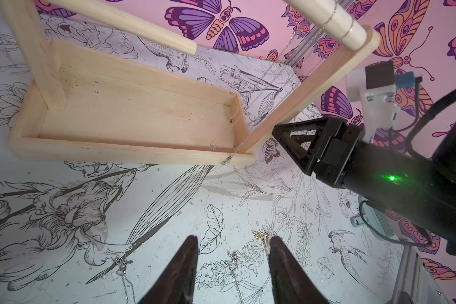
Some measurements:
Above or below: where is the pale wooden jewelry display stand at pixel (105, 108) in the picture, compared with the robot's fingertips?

In the picture, the pale wooden jewelry display stand at pixel (105, 108) is above the robot's fingertips.

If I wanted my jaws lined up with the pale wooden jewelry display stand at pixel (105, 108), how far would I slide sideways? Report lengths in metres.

From here, 0.191 m to the left.

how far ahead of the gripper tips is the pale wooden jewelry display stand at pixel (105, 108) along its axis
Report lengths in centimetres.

Around 18.8 cm forward.

